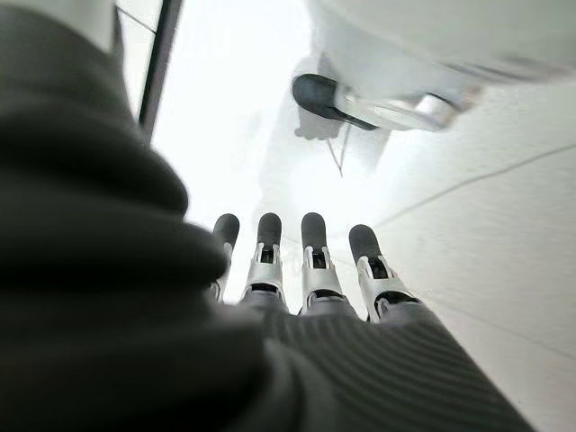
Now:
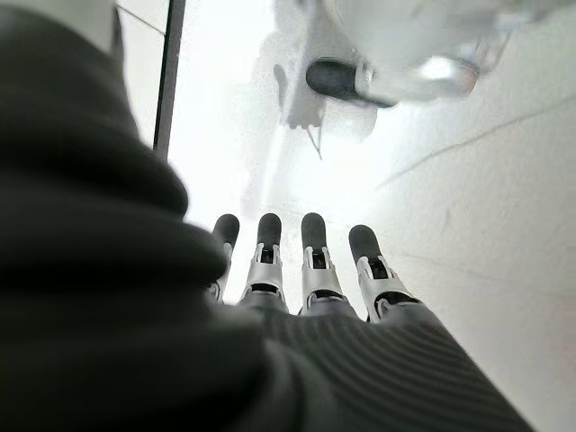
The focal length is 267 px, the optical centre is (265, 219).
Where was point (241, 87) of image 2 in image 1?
[230, 92]
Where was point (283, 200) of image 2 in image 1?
[259, 209]
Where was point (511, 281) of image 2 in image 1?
[477, 318]
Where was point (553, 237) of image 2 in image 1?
[524, 279]
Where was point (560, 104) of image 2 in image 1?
[543, 146]
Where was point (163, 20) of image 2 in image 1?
[154, 18]
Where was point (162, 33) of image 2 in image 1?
[152, 31]
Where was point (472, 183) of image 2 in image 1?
[446, 215]
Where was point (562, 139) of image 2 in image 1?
[543, 181]
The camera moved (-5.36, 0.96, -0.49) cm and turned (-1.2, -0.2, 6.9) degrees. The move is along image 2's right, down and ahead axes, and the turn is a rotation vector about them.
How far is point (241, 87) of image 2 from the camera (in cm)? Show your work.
In image 1: (230, 92)
Lens distortion: small
Without the rotation = (230, 92) rotated by (1.2, 0.2, -6.9) degrees = (215, 90)
Shift in x = 215 − 241 = -26 px
Pixels from centre = 215 − 265 = -50 px
Depth = (focal length × move right − pixels from centre × move ahead) ÷ shift = (267 × (-5.36) − (-50) × (-0.49)) ÷ (-26) = (-1431.12 − 24.5) ÷ (-26) = -1455.62 ÷ (-26) = 56.0 cm
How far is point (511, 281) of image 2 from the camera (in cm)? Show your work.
In image 1: (477, 318)
Lens distortion: small
Without the rotation = (477, 318) rotated by (1.2, 0.2, -6.9) degrees = (487, 286)
Shift in x = 487 − 511 = -24 px
Pixels from centre = 487 − 265 = 222 px
Depth = (focal length × move right − pixels from centre × move ahead) ÷ shift = (267 × (-5.36) − 222 × (-0.49)) ÷ (-24) = (-1431.12 − (-108.78)) ÷ (-24) = -1322.34 ÷ (-24) = 55.1 cm
